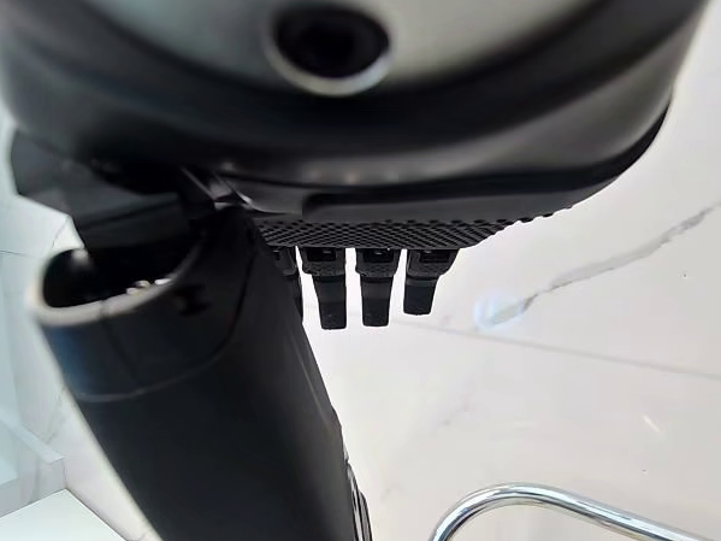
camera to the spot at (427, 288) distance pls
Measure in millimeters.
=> approximately 160 millimeters
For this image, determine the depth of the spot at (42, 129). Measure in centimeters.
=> approximately 4.7 centimeters
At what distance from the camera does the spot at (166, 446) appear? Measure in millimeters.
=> approximately 54 millimeters
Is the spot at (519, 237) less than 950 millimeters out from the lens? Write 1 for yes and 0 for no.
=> 1
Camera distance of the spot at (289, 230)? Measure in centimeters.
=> approximately 8.4 centimeters
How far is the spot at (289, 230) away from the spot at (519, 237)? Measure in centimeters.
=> approximately 41.2 centimeters
